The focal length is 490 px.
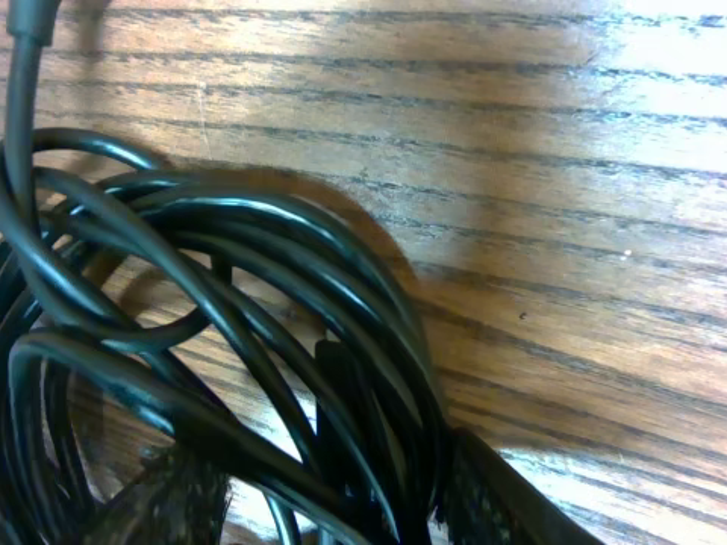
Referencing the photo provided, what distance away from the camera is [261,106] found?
0.299 feet

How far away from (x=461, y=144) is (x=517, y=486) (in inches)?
2.15

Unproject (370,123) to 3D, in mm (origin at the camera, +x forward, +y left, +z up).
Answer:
(88, -1, 27)

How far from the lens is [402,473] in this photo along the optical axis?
91 millimetres

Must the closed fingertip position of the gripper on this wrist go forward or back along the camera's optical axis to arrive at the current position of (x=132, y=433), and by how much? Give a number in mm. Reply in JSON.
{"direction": "forward", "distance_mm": 28}

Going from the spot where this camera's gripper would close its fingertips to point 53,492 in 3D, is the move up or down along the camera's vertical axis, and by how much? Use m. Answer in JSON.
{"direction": "down", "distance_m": 0.018}

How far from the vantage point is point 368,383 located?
89 mm

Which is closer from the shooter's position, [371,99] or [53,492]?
[371,99]

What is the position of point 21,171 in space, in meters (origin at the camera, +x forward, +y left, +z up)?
(0.084, 0.061, 0.018)

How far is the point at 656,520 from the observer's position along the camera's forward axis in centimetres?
9.7

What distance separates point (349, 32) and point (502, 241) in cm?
4.5

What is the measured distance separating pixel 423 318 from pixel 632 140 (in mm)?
46

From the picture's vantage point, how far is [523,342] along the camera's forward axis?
0.305ft

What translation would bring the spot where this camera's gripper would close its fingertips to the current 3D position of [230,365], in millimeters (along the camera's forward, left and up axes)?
(15, 25, 13)

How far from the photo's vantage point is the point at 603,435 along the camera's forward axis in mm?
95

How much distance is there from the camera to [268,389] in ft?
0.282

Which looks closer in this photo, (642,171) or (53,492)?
(642,171)

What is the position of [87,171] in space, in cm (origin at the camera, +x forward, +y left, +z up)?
(10.4, 6.0, 2.2)

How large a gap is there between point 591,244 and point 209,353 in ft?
0.266

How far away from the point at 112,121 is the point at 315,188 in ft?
0.150

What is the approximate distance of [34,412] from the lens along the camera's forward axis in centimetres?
10.4

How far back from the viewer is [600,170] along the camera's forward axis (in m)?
0.082

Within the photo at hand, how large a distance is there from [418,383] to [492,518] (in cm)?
2.6

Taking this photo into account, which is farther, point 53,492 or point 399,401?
point 53,492

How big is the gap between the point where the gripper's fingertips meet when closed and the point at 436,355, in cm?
2.6
